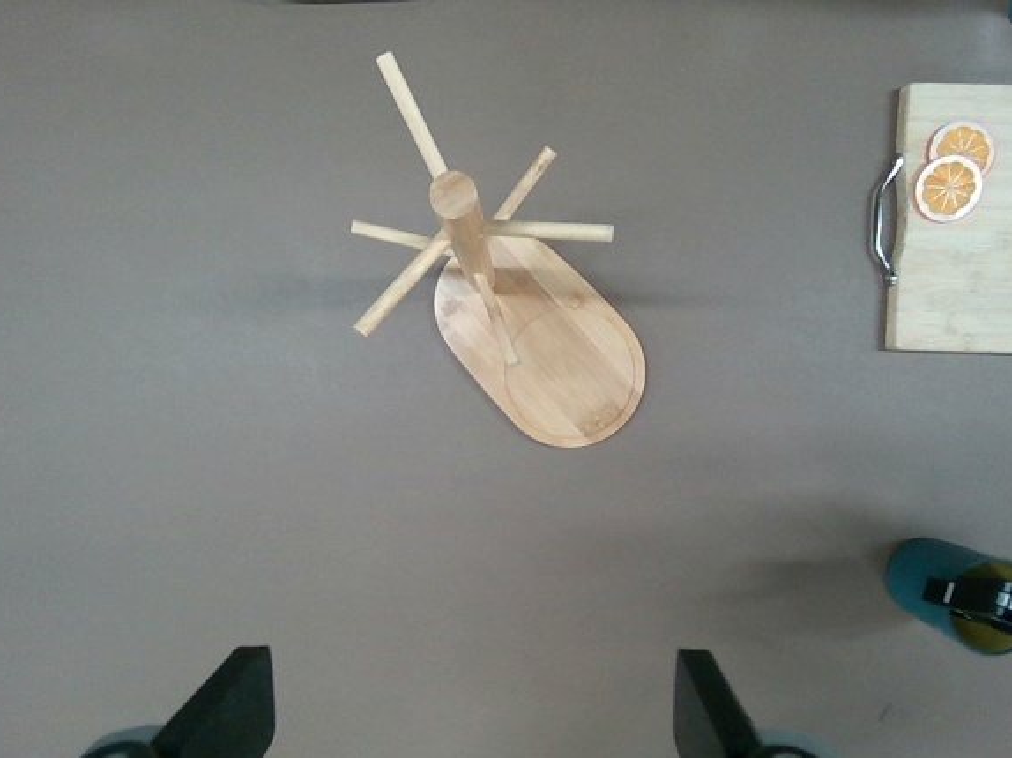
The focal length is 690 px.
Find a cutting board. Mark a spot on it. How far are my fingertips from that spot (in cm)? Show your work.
Where the fingertips would meet: pixel (474, 689), depth ~ 16.4 cm
Cutting board: pixel (967, 295), depth ~ 62.0 cm
Ahead = object depth - fingertip depth = 62.0 - 16.4 = 45.6 cm
Right of the fingertips ~ 42.2 cm
Down from the fingertips ~ -18.6 cm
Straight-line distance = sqrt(ahead**2 + right**2 + down**2) = sqrt(45.6**2 + 42.2**2 + (-18.6)**2) = 64.9 cm
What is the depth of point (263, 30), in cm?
61.7
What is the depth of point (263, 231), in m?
0.628
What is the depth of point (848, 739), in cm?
66.2
